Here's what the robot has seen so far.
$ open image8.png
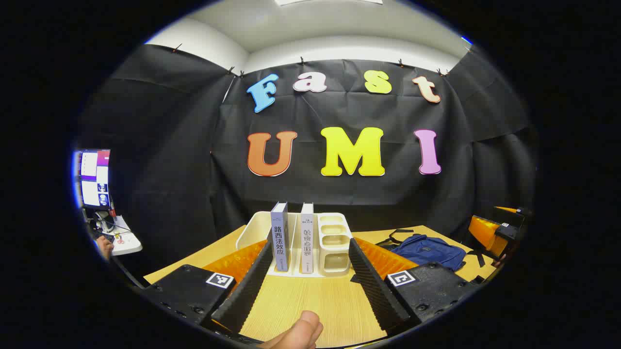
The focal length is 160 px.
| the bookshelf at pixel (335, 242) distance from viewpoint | 17.6 inches |
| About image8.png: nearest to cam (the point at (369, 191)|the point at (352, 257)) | the point at (352, 257) |
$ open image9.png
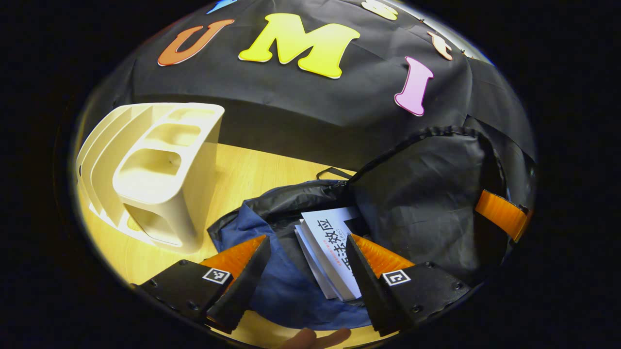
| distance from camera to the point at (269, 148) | 20.5 inches |
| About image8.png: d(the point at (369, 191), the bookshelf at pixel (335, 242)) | 16.7 inches |
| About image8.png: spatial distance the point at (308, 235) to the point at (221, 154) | 30.8 inches |
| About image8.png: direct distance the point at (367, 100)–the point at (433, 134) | 18.1 inches |
